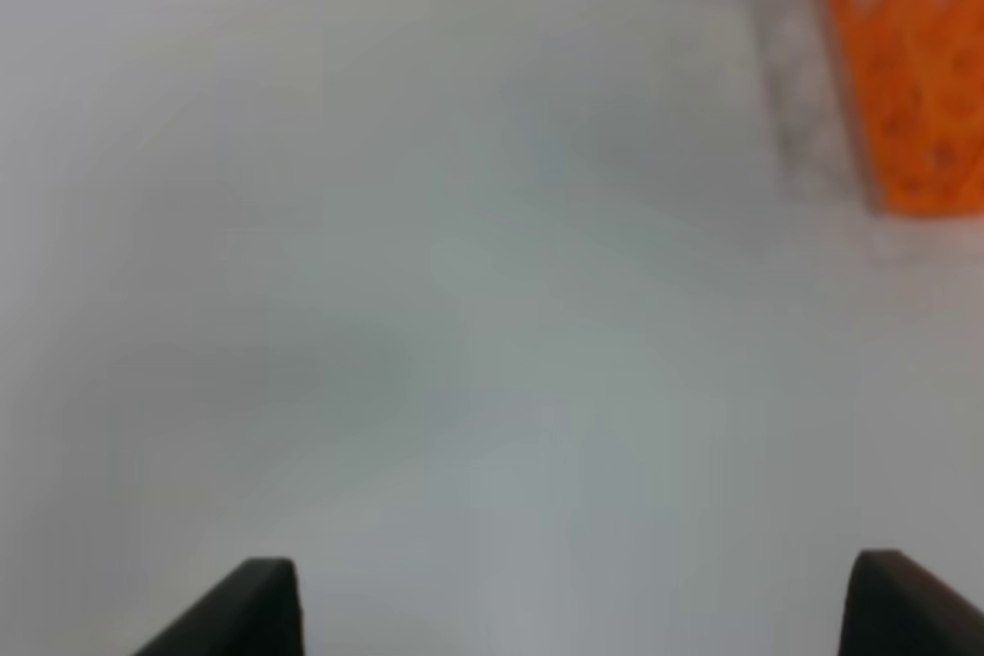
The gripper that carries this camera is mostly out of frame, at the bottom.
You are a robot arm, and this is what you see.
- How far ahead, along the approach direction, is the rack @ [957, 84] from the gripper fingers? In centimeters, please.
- approx. 32.7 cm
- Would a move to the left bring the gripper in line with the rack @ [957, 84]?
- no
